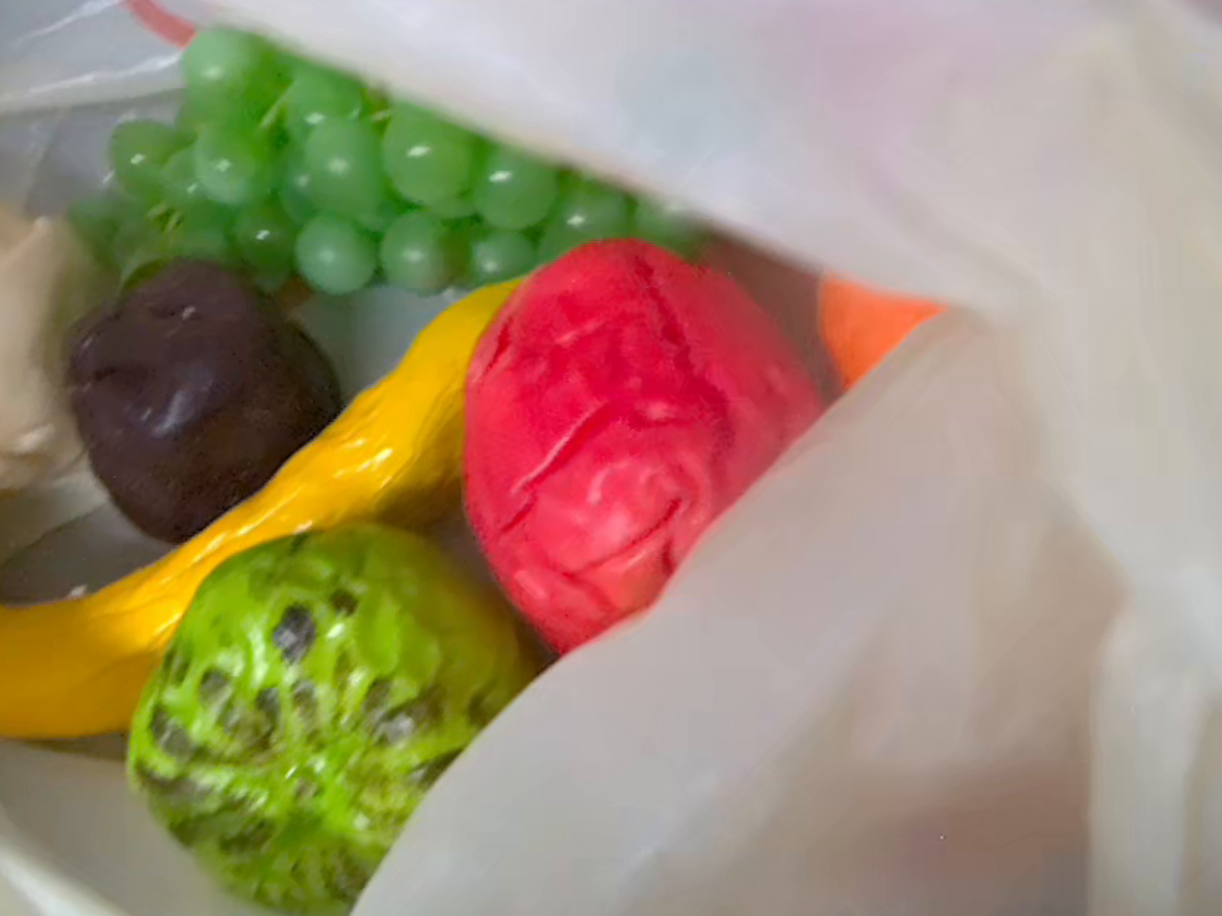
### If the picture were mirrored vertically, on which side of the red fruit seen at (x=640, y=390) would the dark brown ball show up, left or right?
left

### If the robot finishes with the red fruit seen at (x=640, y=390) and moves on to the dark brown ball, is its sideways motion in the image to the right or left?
left

